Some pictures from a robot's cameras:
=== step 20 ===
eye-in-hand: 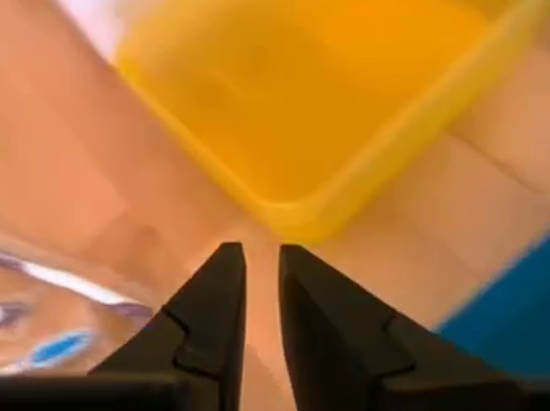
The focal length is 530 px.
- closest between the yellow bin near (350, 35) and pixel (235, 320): pixel (235, 320)
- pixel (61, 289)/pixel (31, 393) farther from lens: pixel (61, 289)
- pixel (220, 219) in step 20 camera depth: 267 mm
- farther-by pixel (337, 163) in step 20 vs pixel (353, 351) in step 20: 202 mm
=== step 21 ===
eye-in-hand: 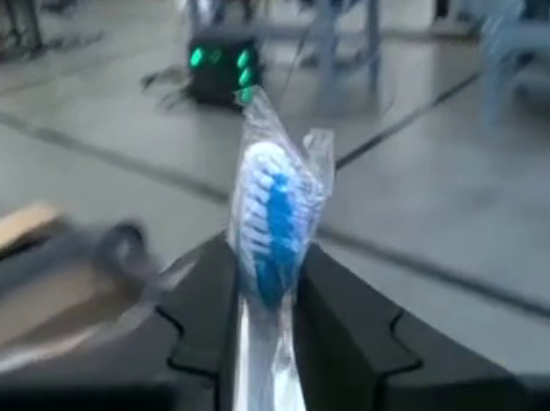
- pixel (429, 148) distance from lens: 2807 mm
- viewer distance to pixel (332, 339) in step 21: 79 mm
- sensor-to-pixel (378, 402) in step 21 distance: 65 mm
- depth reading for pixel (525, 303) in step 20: 232 mm
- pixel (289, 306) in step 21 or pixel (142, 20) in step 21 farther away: pixel (142, 20) in step 21
